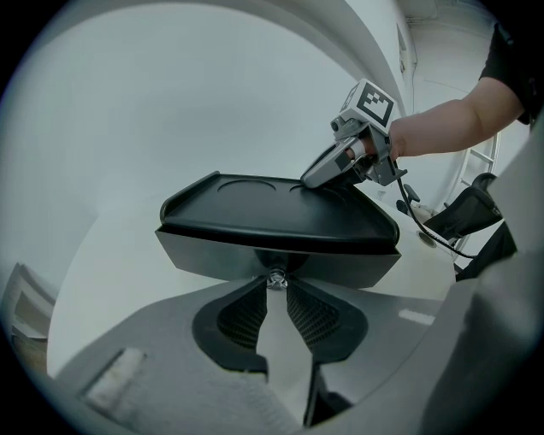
**From where the camera is, is the point at [227, 157] the more distant one compared to the point at [228, 232]?**
Yes

**the depth at the point at [246, 237] (cm)? No need to be exact.**
The point at [246, 237] has a depth from the camera of 12cm.

**If you measured from the camera, would the point at [349, 216] or the point at [276, 129] be closer?**
Of the point at [349, 216] and the point at [276, 129], the one in front from the camera's view is the point at [349, 216].

**distance camera the point at [325, 273]
Answer in cm. No need to be exact.**
The depth of the point at [325, 273] is 12cm.

**From this vantage point, how far off is the point at [371, 114] (cm)? No need to be exact.**
Seen from the camera, the point at [371, 114] lies at a depth of 11cm.

**How far does the point at [227, 157] sit from the point at [276, 129] (cm)? No need to be exact.**
A string stretched from the point at [276, 129] to the point at [227, 157] would measure 18cm.

